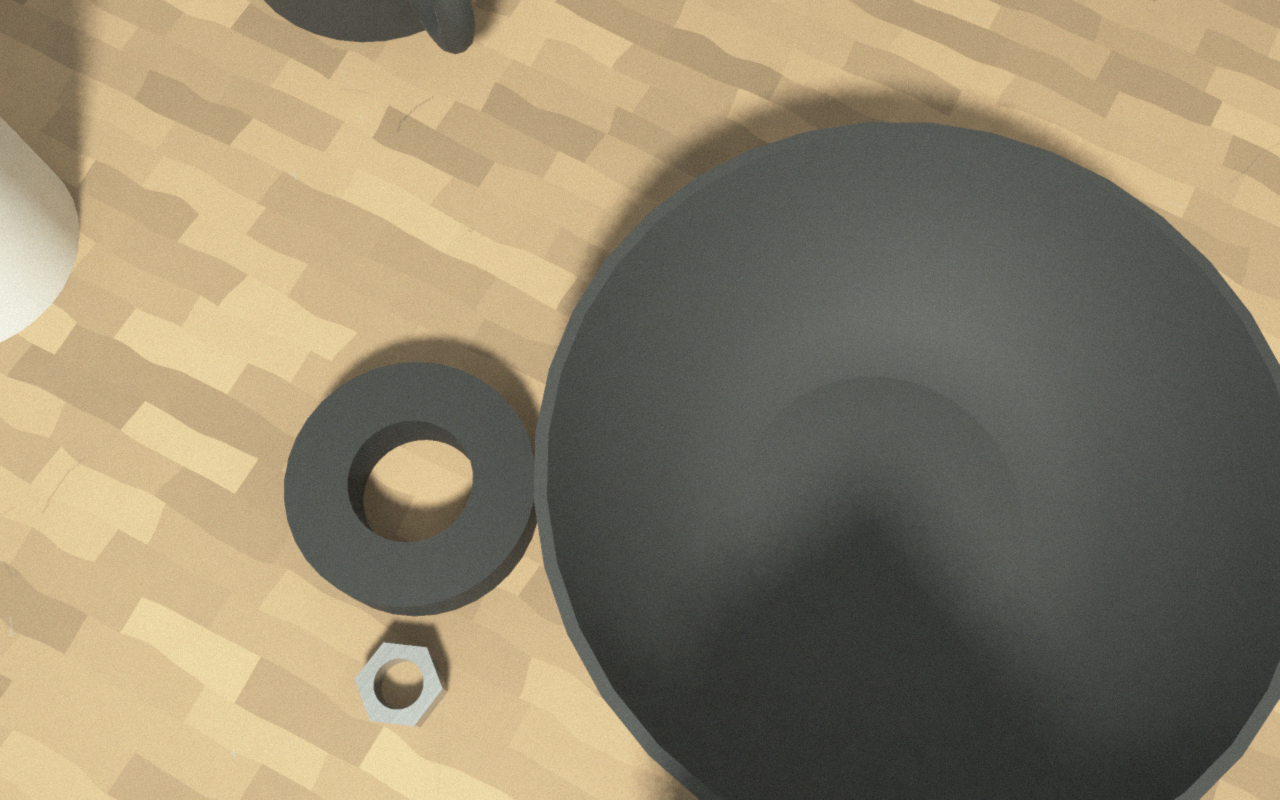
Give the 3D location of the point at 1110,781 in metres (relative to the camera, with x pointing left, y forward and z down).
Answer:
(-0.105, 0.259, 0.085)

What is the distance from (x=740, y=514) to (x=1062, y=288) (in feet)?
0.34

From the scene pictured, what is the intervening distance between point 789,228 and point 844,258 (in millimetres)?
19

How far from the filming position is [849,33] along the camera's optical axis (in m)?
0.36

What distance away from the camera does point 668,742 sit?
0.25 meters

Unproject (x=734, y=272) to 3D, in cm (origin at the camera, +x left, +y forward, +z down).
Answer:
(-2.5, 30.8, -3.4)

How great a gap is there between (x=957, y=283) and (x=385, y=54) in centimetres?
18.5

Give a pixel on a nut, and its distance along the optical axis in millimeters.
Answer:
(377, 673), 293 millimeters

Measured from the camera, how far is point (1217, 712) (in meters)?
0.26

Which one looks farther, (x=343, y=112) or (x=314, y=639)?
(x=343, y=112)

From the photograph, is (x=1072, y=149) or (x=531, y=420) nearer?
(x=531, y=420)

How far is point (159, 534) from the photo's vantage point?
312 mm

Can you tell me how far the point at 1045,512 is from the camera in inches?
12.24

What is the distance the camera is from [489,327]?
33.1cm

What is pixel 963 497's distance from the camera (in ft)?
1.03

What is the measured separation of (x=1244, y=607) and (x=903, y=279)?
0.383 ft

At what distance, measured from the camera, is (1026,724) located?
0.28 meters

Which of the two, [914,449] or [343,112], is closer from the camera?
[914,449]
